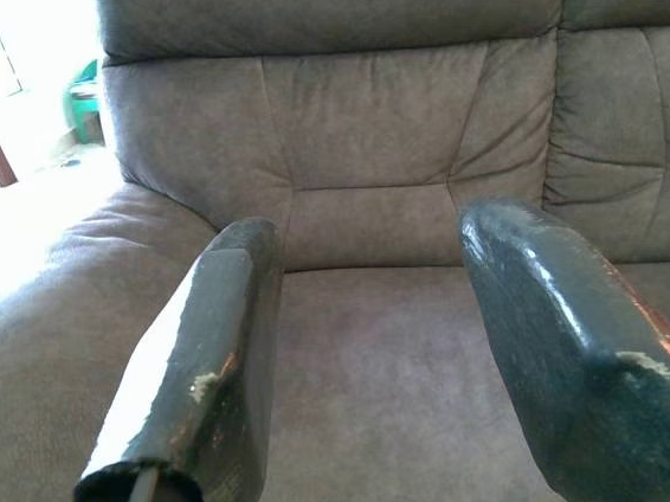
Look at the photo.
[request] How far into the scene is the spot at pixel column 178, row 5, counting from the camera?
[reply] Around 0.639 m.
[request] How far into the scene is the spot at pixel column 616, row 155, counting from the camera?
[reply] Around 0.668 m.
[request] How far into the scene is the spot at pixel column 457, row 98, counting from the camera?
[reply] Around 0.665 m.
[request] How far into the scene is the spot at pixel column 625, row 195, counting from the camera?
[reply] Around 0.677 m.
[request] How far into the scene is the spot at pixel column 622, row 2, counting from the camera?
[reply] Around 0.624 m.
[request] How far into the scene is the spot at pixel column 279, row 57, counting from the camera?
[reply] Around 0.672 m.
